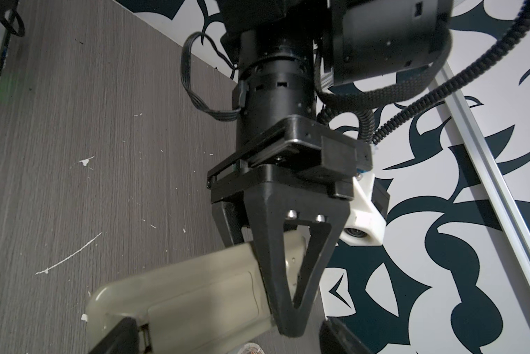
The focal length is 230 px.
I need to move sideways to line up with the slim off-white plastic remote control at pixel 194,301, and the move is 1.6 cm left.
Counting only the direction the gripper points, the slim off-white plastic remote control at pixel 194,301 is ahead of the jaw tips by 1.7 cm.
